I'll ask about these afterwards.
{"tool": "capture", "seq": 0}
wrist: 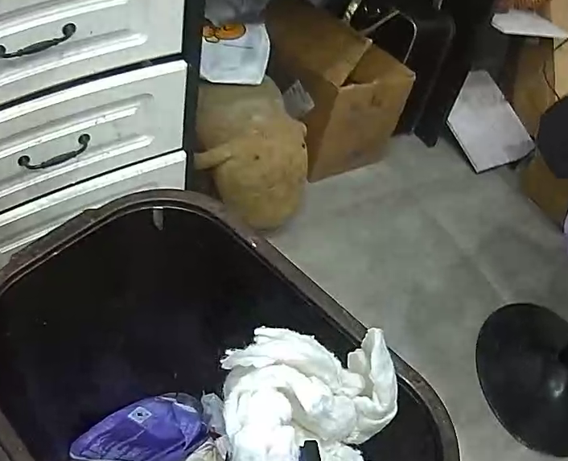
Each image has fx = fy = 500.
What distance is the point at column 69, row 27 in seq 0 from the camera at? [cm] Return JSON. {"answer_cm": 56.7}
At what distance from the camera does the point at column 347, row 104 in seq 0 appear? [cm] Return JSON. {"answer_cm": 104.8}
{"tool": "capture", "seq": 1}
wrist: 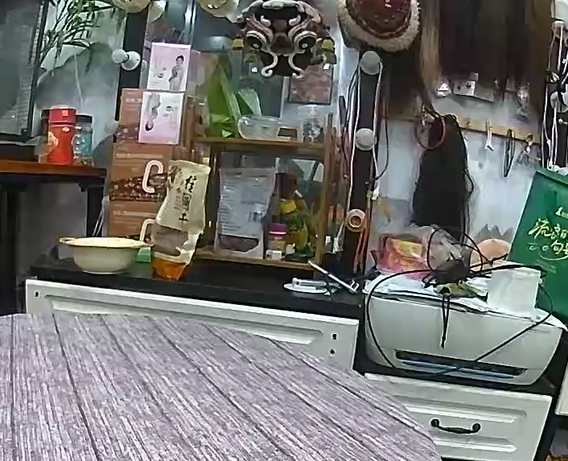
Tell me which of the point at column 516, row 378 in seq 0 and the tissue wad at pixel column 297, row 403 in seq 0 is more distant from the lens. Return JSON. {"answer": "point at column 516, row 378 in seq 0"}
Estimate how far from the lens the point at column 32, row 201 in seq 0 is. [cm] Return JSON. {"answer_cm": 70.7}
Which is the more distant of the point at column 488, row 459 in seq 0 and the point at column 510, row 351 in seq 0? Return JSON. {"answer": "point at column 510, row 351 in seq 0"}
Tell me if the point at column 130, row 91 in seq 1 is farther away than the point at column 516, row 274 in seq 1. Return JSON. {"answer": true}
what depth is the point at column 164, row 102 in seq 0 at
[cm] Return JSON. {"answer_cm": 74.3}
